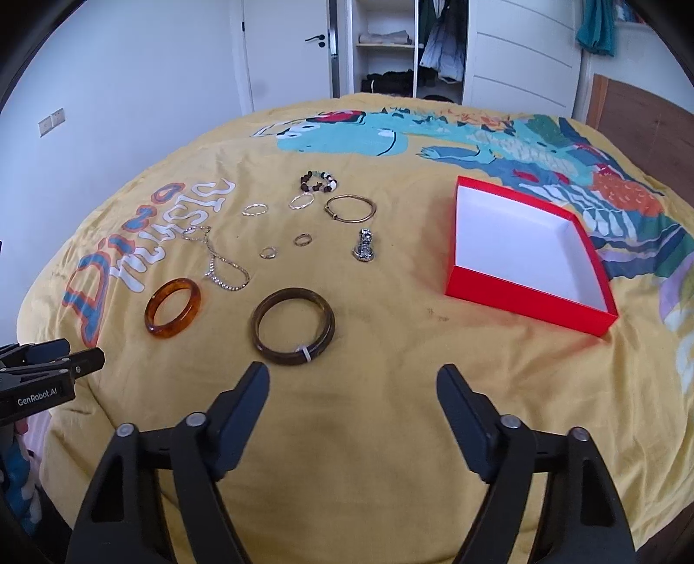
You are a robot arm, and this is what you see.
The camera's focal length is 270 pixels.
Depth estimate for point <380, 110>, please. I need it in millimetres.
769 mm
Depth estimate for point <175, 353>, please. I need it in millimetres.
205 mm
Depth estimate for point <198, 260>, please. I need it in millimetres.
288 mm
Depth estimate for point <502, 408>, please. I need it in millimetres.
170 mm
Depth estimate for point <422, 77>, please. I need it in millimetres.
1182 mm
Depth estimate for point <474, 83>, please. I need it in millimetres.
1037 mm
